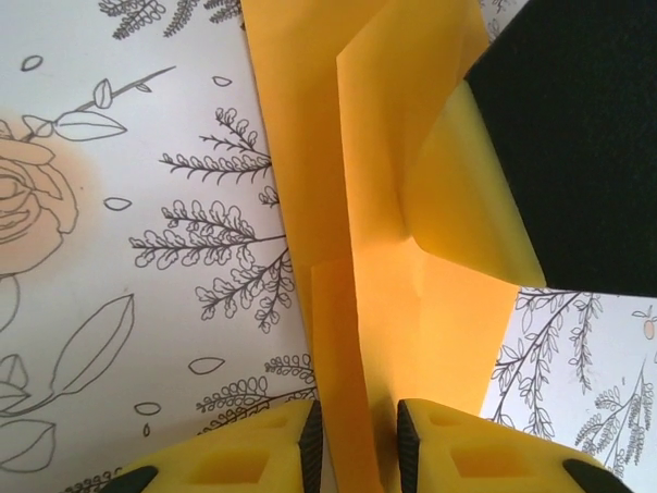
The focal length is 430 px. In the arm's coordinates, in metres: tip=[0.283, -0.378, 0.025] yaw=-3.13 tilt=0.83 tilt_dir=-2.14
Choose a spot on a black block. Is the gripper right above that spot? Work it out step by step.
Black block: pixel (587, 142)
Spot straight below the gripper: (344, 413)
Gap right in the picture ≈ 0.005 m
Gap up in the picture ≈ 0.043 m
Picture right, in the arm's axes = (cos(yaw), sin(yaw)) = (cos(-3.13), sin(-3.13)) = (-1.000, -0.012)
Picture up, in the arm's axes = (-sin(yaw), cos(yaw)) = (0.012, -1.000)
Move = gap right * picture right + gap up * picture up = 0.005 * (-1.000, -0.012) + 0.043 * (0.012, -1.000) = (-0.004, -0.043) m
Goal = tip + move = (0.283, -0.378) + (-0.004, -0.043) = (0.279, -0.421) m
Length of the move = sqrt((-0.004)^2 + (-0.043)^2) = 0.043 m
Lined up (within 0.02 m)? 0.043 >= 0.02, so no
